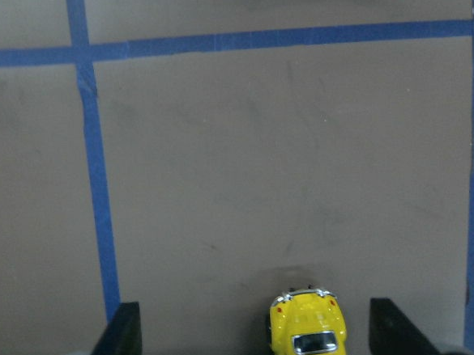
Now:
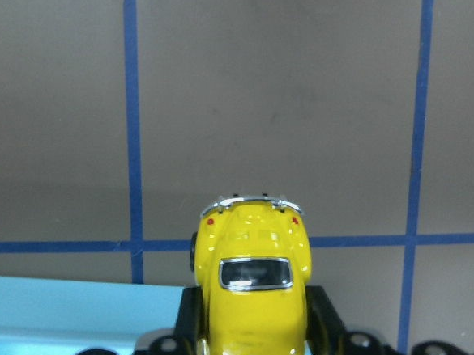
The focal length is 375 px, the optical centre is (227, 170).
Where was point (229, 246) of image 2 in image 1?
moved
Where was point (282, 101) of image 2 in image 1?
[298, 227]
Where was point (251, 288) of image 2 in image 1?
moved
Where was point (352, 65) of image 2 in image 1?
[386, 173]
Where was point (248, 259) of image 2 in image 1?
moved
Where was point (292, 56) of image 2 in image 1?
[308, 169]
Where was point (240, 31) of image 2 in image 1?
[237, 144]
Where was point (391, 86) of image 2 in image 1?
[438, 196]
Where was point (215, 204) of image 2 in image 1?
moved
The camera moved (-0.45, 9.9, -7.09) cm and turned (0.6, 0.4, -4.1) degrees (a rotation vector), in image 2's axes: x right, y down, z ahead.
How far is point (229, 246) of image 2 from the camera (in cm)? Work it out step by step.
In image 1: it moved, so can't triangulate
Estimated depth ≈ 14.8 cm
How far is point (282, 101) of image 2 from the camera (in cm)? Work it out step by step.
In image 1: (298, 227)
Lens distortion: small
Without the rotation = (298, 227) rotated by (-0.6, -0.4, 4.1) degrees = (291, 236)
Parallax in y = 236 - 101 = 135 px
Pixels from centre = 236 - 170 = 66 px
Depth = (focal length × move down - pixels from centre × move ahead) / parallax = (375 × 9.9 - 66 × (-7.09)) / 135 = (3712.5 - (-467.94)) / 135 = 4180.44 / 135 = 31.0 cm
